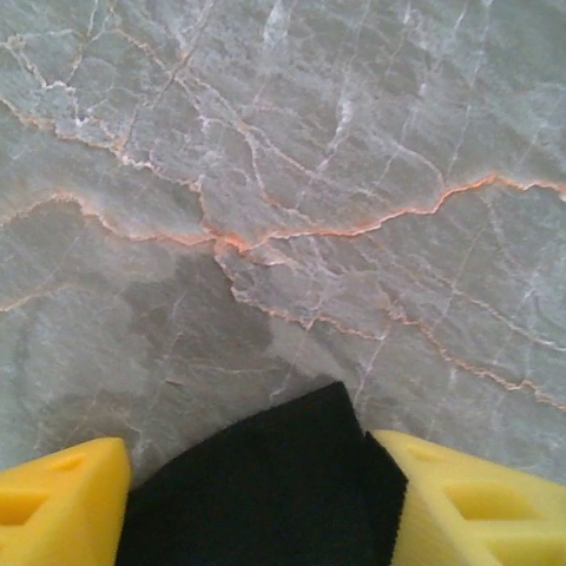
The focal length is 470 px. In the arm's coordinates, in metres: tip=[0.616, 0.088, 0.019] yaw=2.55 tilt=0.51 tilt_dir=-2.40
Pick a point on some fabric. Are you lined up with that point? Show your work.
Fabric: at (289, 486)
Spot straight below the gripper: (244, 455)
Gap right in the picture ≈ 0.009 m
Gap up in the picture ≈ -0.007 m
Picture right, in the arm's axes = (cos(yaw), sin(yaw)) = (cos(2.55), sin(2.55)) = (-0.830, 0.558)
Picture up, in the arm's axes = (-sin(yaw), cos(yaw)) = (-0.558, -0.830)
Move = gap right × picture right + gap up × picture up = 0.009 × (-0.830, 0.558) + (-0.007) × (-0.558, -0.830) = (-0.004, 0.011) m
Target = tip + move = (0.616, 0.088) + (-0.004, 0.011) = (0.612, 0.099) m
Length of the move = √((-0.004)² + 0.011²) = 0.012 m
Lined up (within 0.02 m)? 0.012 < 0.02, so yes
